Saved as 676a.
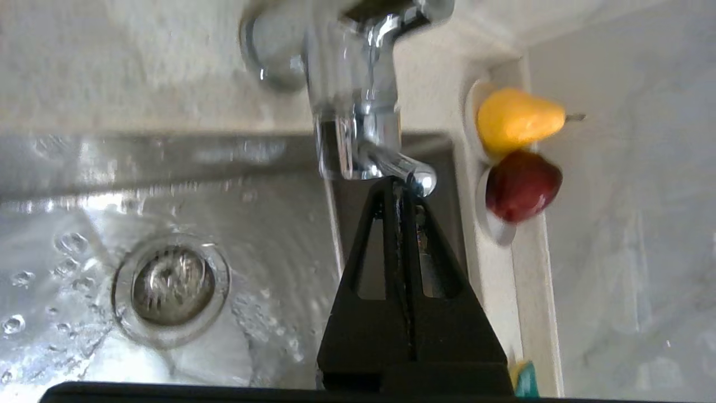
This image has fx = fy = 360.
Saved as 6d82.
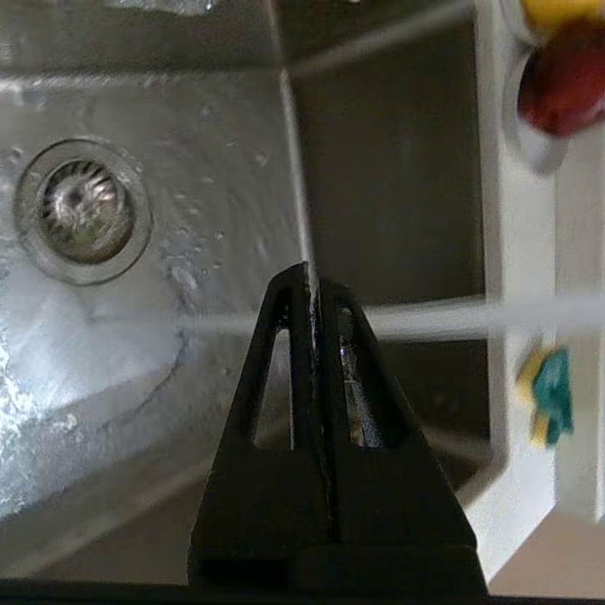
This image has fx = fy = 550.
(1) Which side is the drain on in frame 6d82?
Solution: Left.
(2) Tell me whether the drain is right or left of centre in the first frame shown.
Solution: Left.
